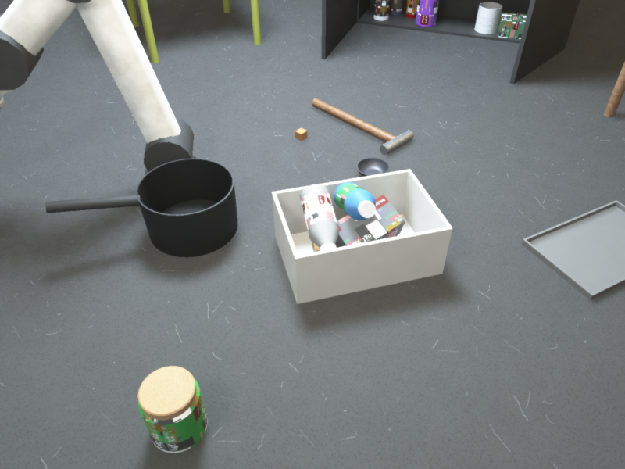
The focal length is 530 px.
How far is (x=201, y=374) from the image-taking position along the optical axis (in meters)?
0.882

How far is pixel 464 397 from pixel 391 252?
0.280 m

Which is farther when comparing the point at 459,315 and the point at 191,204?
the point at 191,204

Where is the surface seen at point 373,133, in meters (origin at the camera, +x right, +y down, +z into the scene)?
(0.165, -0.276, 1.434)

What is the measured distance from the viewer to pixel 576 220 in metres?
1.161

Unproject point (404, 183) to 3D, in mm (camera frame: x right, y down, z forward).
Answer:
(198, -110, 1132)

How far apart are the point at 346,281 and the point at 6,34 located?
786mm

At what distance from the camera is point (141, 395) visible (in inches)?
28.83

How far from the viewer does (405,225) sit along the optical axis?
1.161m

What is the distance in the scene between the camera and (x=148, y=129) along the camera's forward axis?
1.159m

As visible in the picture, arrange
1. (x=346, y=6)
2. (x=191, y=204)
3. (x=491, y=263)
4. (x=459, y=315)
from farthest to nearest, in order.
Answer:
(x=346, y=6), (x=191, y=204), (x=491, y=263), (x=459, y=315)

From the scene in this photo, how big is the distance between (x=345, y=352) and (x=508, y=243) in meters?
0.455

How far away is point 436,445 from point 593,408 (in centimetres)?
26.5

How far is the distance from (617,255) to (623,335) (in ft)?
0.713

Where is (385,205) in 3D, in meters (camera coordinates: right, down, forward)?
(0.145, -0.057, 1.042)

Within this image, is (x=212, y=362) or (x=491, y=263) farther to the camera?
(x=491, y=263)

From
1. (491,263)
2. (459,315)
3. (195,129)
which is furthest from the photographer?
(195,129)

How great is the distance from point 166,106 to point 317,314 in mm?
572

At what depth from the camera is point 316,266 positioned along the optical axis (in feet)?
3.098

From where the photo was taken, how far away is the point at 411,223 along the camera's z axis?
115.0 cm

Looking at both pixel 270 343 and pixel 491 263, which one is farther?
pixel 491 263

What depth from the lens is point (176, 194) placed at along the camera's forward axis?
1.207m

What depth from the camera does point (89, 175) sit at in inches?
51.93
